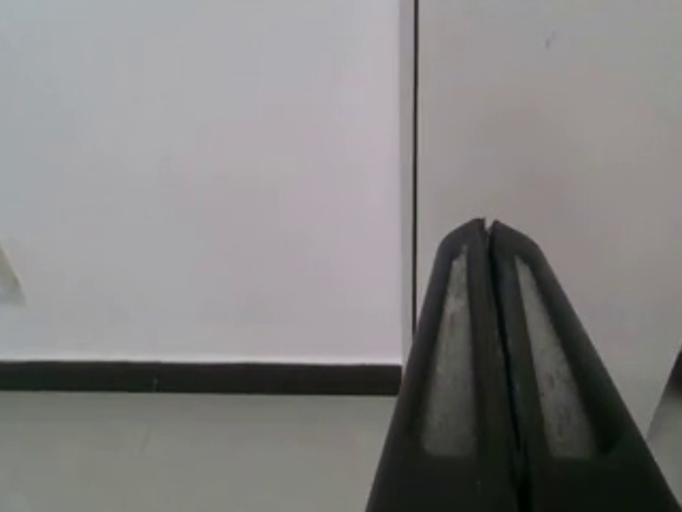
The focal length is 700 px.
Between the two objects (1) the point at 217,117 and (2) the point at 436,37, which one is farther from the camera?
(1) the point at 217,117

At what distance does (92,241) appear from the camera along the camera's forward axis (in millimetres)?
817

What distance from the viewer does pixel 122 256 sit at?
0.829 m

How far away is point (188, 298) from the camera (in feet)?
2.854

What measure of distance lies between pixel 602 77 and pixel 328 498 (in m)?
0.642

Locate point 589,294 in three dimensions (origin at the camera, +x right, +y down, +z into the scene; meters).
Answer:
(0.179, 0.027, 0.484)

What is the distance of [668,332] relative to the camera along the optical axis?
505 millimetres

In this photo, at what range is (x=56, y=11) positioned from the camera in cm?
64.4

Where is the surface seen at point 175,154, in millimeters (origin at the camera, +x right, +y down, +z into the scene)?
(-164, -102, 731)

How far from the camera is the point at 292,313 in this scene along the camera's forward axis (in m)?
0.873

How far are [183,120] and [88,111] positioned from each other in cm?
9.0

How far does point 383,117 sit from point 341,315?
28.3 cm

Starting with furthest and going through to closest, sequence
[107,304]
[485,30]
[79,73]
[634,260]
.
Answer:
[107,304] → [79,73] → [634,260] → [485,30]

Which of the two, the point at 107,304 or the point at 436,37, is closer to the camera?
the point at 436,37

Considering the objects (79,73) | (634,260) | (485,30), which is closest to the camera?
(485,30)

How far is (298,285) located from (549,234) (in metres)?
0.432

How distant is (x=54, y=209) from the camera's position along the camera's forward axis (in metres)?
0.791

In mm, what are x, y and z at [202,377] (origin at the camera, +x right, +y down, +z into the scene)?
(-181, 162, 955)

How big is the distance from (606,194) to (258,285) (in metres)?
0.500

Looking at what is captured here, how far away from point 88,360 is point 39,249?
0.186 meters

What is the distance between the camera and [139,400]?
98.0 centimetres

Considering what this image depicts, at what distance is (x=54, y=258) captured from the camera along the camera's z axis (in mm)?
840
